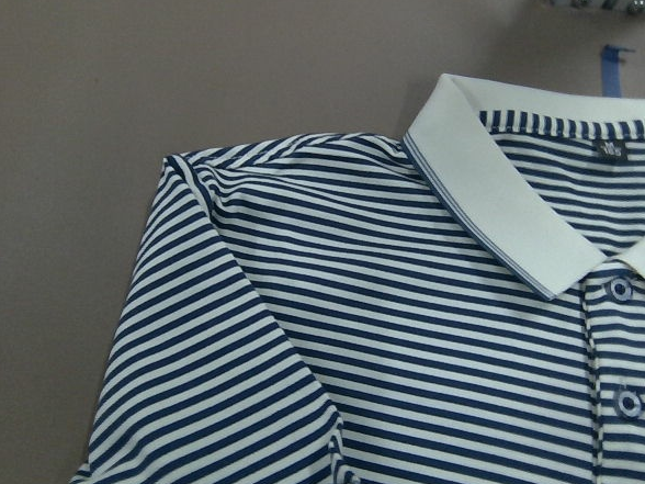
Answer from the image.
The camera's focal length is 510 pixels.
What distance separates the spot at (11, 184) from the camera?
Maybe 25.3 cm.

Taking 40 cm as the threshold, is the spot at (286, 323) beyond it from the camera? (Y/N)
N

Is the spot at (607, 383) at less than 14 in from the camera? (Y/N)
Y

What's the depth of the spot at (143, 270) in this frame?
I'd say 22.2 cm.

